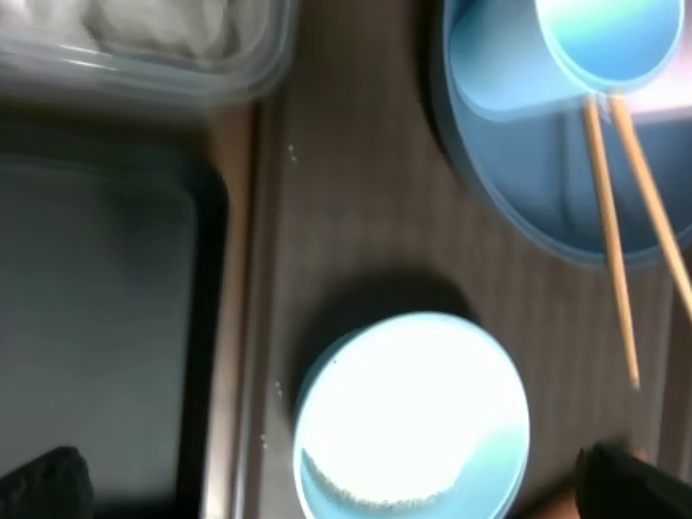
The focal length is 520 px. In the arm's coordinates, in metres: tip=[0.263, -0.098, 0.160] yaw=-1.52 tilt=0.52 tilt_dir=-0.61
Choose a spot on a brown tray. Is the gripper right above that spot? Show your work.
Brown tray: pixel (380, 241)
Where the gripper would land: (211, 341)
Error right in the picture ≈ 0.088 m
Error up in the picture ≈ 0.051 m
Picture right, in the arm's axes = (cos(yaw), sin(yaw)) = (cos(-1.52), sin(-1.52)) = (0.051, -0.999)
Picture up, in the arm's axes = (-sin(yaw), cos(yaw)) = (0.999, 0.051)
Move = error right × picture right + error up × picture up = 0.088 × (0.051, -0.999) + 0.051 × (0.999, 0.051) = (0.055, -0.085) m
Goal = tip + move = (0.263, -0.098) + (0.055, -0.085) = (0.318, -0.183) m
Distance to move = √(0.055² + (-0.085)²) = 0.101 m
Lined up (within 0.02 m)? 0.101 ≥ 0.02, so no
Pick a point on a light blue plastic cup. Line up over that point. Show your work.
Light blue plastic cup: pixel (540, 50)
Where the gripper would land: (211, 341)
Error right in the picture ≈ 0.120 m
Error up in the picture ≈ 0.125 m
Picture right, in the arm's axes = (cos(yaw), sin(yaw)) = (cos(-1.52), sin(-1.52)) = (0.051, -0.999)
Picture up, in the arm's axes = (-sin(yaw), cos(yaw)) = (0.999, 0.051)
Move = error right × picture right + error up × picture up = 0.120 × (0.051, -0.999) + 0.125 × (0.999, 0.051) = (0.131, -0.114) m
Goal = tip + move = (0.263, -0.098) + (0.131, -0.114) = (0.394, -0.212) m
Distance to move = √(0.131² + (-0.114)²) = 0.174 m
Lined up already (within 0.02 m)? 0.174 ≥ 0.02, so no
